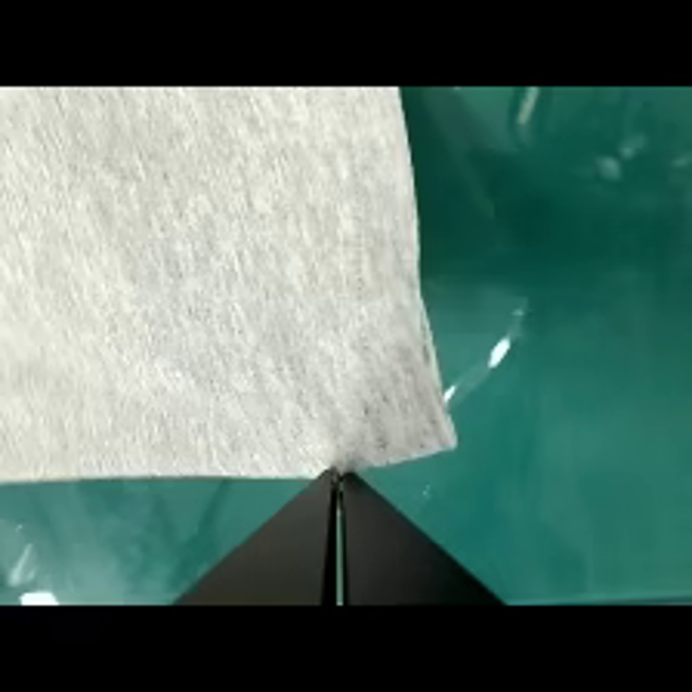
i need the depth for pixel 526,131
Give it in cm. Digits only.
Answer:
19.9
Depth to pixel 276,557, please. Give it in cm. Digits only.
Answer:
11.8
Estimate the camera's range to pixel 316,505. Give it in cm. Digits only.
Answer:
14.3
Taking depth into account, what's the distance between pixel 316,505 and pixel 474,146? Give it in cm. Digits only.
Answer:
12.1
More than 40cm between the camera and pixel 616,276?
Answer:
no
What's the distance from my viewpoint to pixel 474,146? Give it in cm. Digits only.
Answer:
20.4
